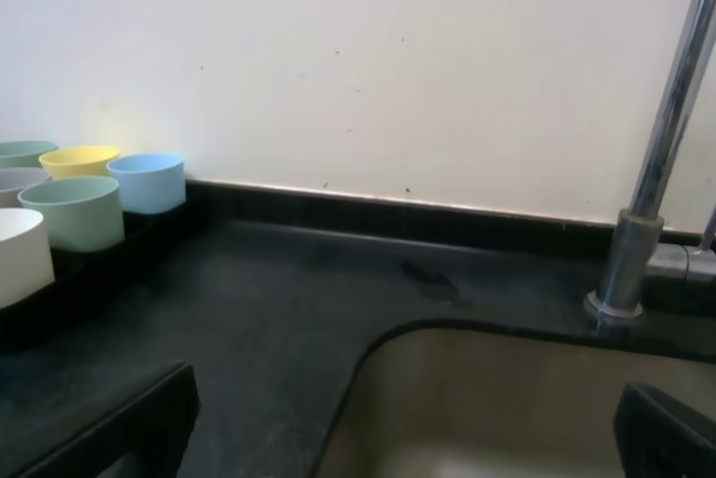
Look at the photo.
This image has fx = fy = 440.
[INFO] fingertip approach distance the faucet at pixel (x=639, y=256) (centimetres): 26.3
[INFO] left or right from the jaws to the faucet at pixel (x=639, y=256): right
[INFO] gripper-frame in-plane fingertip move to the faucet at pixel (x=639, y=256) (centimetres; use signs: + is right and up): 20.0, -11.4
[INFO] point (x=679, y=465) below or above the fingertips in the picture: below
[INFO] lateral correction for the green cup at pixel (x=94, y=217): left
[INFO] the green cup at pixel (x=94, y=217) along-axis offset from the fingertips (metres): 0.286
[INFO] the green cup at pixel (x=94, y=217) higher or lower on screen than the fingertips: higher
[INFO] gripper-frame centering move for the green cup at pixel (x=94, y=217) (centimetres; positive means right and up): -29.3, -9.1
